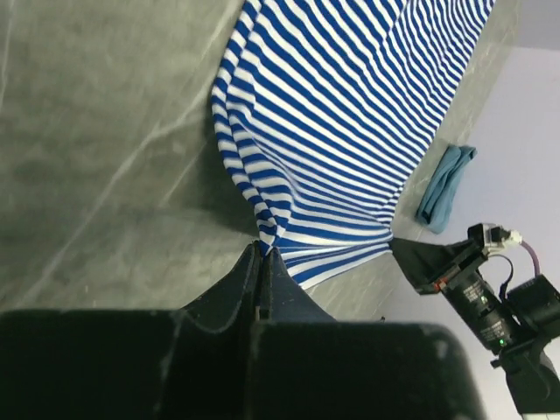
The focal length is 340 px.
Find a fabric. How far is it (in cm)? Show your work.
Position in the image: (436, 205)
Edges: (428, 228), (461, 146)
Span in pixels = sqrt((461 - 428)^2 + (228 - 146)^2) = 88 px
True span: about 16.9 cm
Distance = focal length * true span / span in pixels = 340 * 16.9 / 88 = 65.3 cm
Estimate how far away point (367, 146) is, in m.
0.314
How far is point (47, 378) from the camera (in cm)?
3.0
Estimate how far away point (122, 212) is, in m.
0.161
